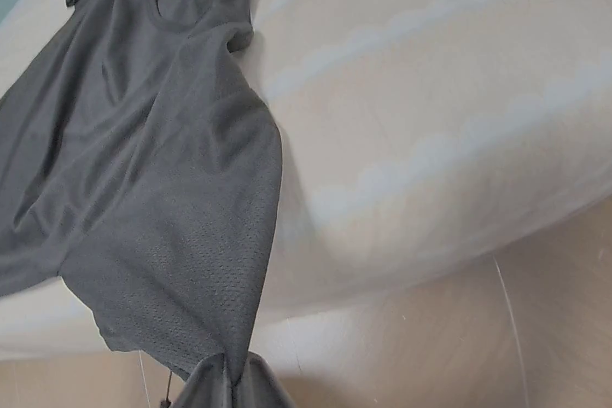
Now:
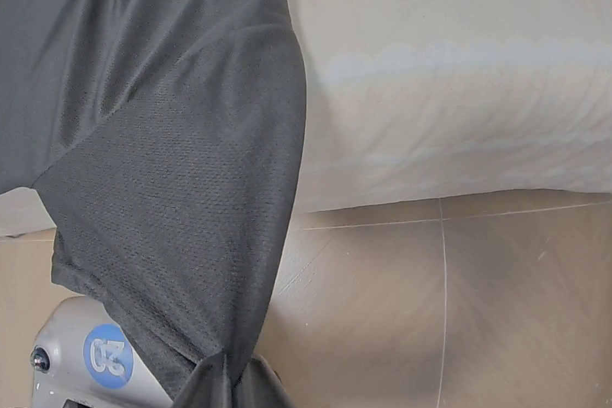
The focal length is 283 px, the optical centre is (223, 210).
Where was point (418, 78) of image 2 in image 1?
[461, 171]
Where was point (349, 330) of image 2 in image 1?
[422, 396]
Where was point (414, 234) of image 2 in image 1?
[468, 278]
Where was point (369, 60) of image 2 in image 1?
[403, 166]
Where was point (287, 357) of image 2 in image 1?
out of view
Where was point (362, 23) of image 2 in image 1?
[383, 120]
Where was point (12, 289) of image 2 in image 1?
[61, 400]
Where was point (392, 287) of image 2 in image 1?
[458, 340]
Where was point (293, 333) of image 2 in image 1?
out of view
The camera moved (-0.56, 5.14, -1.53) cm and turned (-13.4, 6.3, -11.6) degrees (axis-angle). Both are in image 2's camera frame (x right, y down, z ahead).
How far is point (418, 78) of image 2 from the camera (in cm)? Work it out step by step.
In image 1: (461, 171)
Lens distortion: too large to triangulate
Estimated depth ≈ 13.2 cm
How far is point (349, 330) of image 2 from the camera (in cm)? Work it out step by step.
In image 1: (422, 396)
Lens distortion: too large to triangulate
Estimated depth ≈ 49.4 cm
